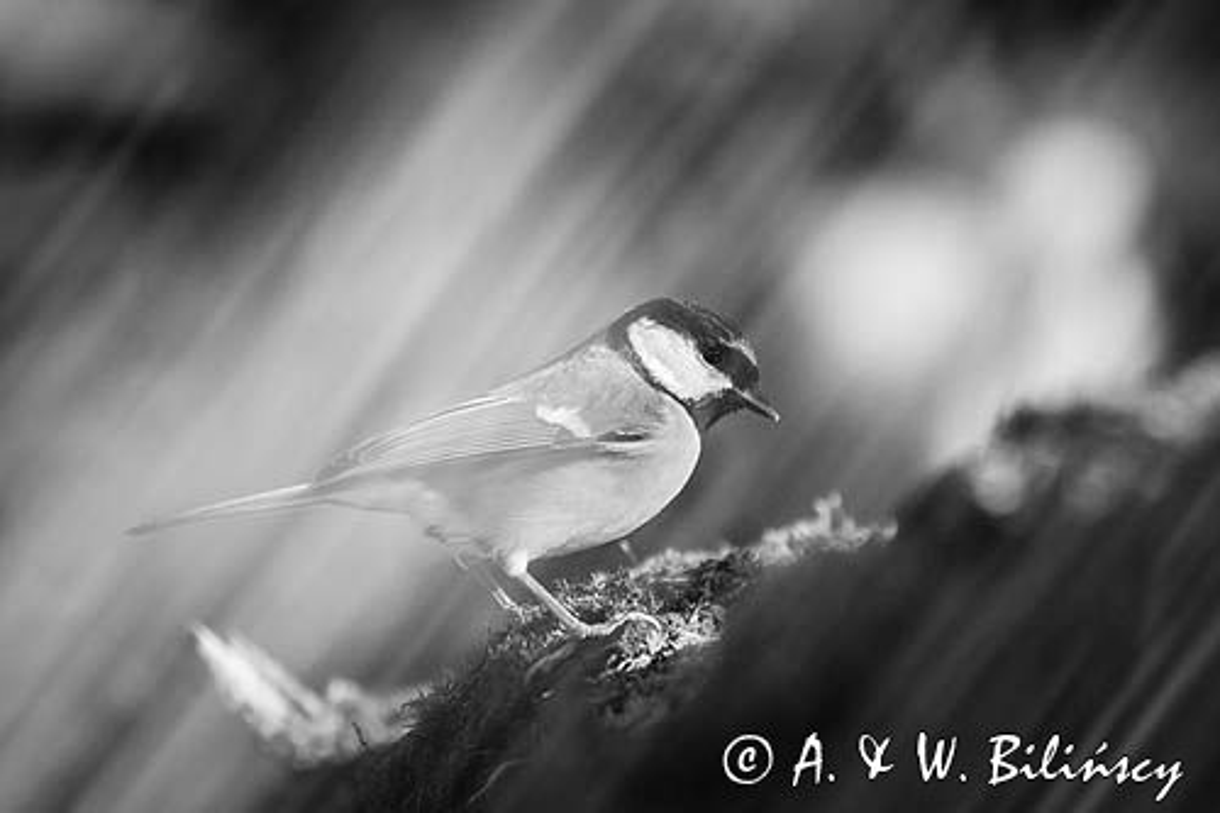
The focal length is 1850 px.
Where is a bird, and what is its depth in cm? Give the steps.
Location: (545, 450)
Opposite edges: (135, 533), (755, 377)
Size in the image = sqrt((755 - 135)^2 + (533 - 377)^2) = 639 px
Real size ≈ 13.3 cm
Distance from the camera = focal length * real size / size in the image = 1850 * 13.3 / 639 = 38.5 cm
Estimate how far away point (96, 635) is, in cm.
41.4
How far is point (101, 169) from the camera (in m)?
0.42
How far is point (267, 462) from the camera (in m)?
0.41
